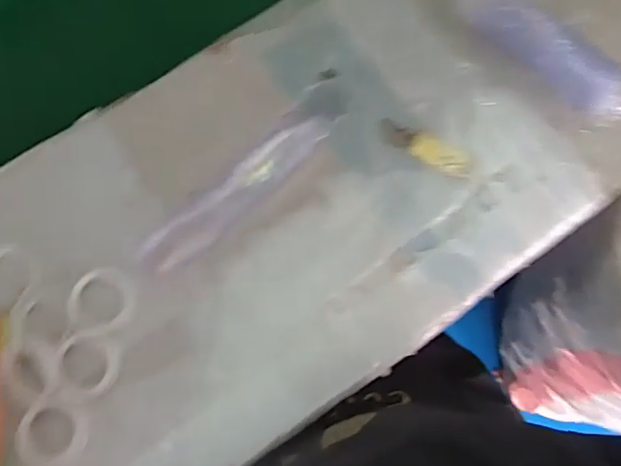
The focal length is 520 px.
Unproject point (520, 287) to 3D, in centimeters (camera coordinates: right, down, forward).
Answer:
(40.6, 10.5, 100.6)

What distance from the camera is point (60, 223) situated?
45.7 centimetres

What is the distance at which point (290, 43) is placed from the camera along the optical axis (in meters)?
0.49

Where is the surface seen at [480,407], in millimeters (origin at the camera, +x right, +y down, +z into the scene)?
(166, 170, 508)

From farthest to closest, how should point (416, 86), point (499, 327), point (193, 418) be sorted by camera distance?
point (499, 327) → point (416, 86) → point (193, 418)

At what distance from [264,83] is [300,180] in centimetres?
10.0

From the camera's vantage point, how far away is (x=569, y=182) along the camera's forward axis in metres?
0.46

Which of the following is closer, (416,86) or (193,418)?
(193,418)

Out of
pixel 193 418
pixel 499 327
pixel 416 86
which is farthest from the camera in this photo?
pixel 499 327

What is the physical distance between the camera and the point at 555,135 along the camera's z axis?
1.505ft

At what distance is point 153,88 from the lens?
49.8 cm

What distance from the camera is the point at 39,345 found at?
42.0 centimetres

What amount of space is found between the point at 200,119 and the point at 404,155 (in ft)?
0.62

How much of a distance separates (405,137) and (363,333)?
7.07 inches

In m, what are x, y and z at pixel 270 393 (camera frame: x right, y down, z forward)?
(-0.033, 0.133, 0.432)

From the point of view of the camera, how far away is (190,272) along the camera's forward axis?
17.75 inches

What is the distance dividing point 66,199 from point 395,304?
30.5 centimetres

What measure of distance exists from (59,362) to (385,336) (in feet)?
0.87

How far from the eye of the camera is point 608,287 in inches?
21.51

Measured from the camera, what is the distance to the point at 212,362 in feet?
1.44

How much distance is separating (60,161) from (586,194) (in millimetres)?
474

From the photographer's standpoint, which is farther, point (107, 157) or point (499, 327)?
point (499, 327)
